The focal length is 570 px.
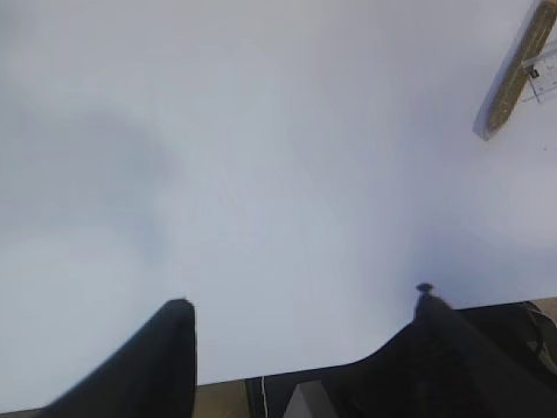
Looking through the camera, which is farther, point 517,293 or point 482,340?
point 517,293

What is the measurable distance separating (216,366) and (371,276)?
11.2 centimetres

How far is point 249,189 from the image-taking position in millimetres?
362

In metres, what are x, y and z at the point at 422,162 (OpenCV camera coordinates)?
(0.094, -0.030, 0.371)

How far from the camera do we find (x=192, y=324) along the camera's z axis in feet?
0.376

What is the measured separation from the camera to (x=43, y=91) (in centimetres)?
35.3

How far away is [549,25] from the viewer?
0.370 m

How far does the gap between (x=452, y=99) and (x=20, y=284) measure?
29.3 cm

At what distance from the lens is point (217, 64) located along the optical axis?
0.362m

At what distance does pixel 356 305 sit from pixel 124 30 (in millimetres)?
225

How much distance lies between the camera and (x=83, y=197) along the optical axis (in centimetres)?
35.4

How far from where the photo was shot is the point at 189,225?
1.178 feet

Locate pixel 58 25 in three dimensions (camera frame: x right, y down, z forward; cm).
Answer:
(-13.4, -11.3, 35.4)

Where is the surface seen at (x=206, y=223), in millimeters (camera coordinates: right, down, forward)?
(-45, 9, 360)

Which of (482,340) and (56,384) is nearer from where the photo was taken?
(482,340)

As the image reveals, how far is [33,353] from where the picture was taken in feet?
1.154

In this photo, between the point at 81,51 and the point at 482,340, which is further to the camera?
the point at 81,51

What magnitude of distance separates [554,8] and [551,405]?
1.180 feet

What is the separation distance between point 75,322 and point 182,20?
197 millimetres

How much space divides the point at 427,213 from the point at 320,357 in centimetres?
11.5

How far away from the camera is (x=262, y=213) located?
363mm
